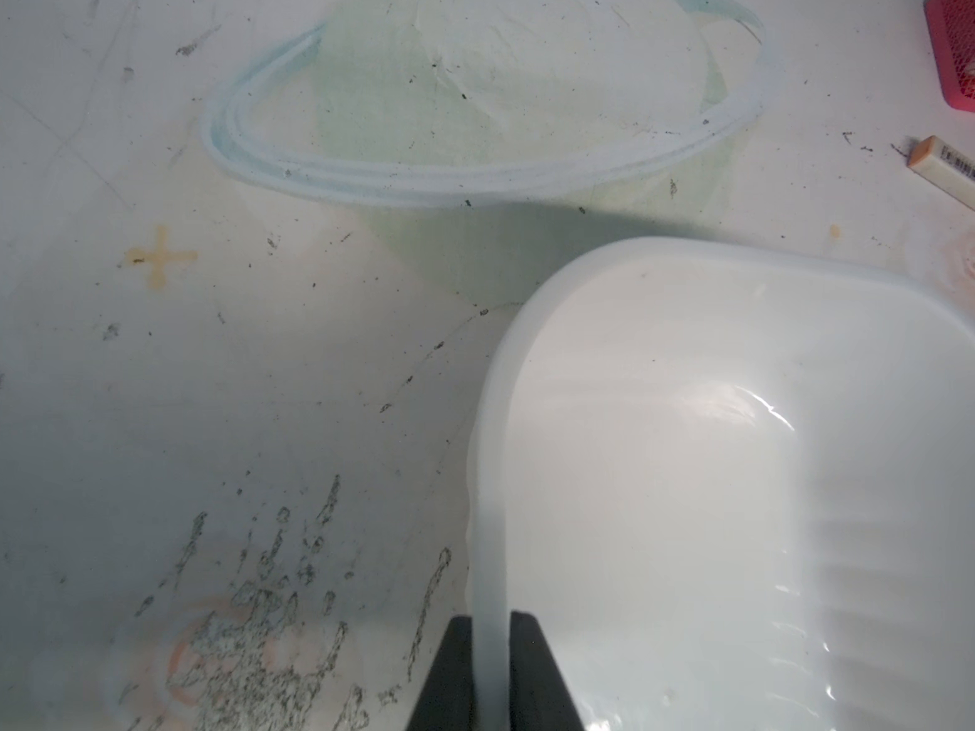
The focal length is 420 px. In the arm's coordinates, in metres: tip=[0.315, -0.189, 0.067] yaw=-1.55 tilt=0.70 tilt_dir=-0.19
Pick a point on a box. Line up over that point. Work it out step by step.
Box: pixel (743, 401)
Spot straight below the gripper: (490, 618)
Error right in the picture ≈ 0.113 m
Error up in the picture ≈ 0.058 m
Picture right, in the arm's axes = (cos(yaw), sin(yaw)) = (cos(-1.55), sin(-1.55)) = (0.021, -1.000)
Picture up, in the arm's axes = (-sin(yaw), cos(yaw)) = (1.000, 0.021)
Move = error right × picture right + error up × picture up = 0.113 × (0.021, -1.000) + 0.058 × (1.000, 0.021) = (0.060, -0.112) m
Goal = tip + move = (0.315, -0.189) + (0.060, -0.112) = (0.375, -0.301) m
Distance to move = √(0.060² + (-0.112)²) = 0.127 m
Lined up before moving (within 0.02 m)? 0.127 ≥ 0.02, so no
